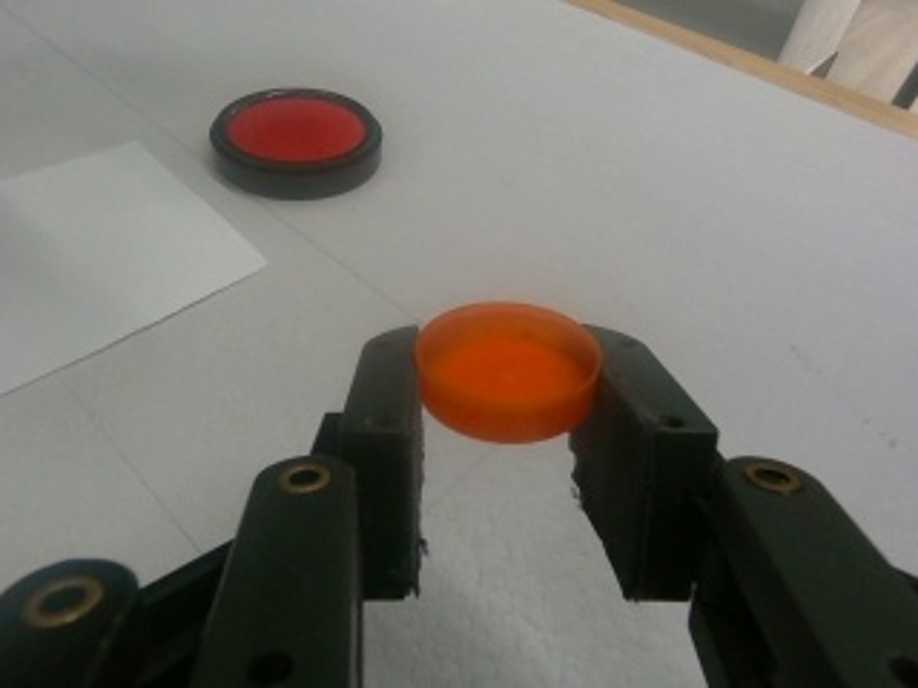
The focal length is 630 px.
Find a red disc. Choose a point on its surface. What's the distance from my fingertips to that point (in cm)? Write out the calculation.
Where the fingertips would meet: pixel (493, 379), depth ≈ 11.2 cm
Red disc: pixel (294, 127), depth ≈ 25.6 cm
Forward = object depth - fingertip depth = 25.6 - 11.2 = 14.4 cm
Right of the fingertips ≈ -7.0 cm
Down from the fingertips ≈ -9.5 cm
Distance = √(forward² + right² + down²) = √(14.4² + (-7.0)² + (-9.5)²) = 18.6 cm
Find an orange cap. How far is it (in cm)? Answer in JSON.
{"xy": [491, 405], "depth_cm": 7.8}
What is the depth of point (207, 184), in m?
0.243
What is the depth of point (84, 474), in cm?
15.5
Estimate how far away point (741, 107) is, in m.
0.334
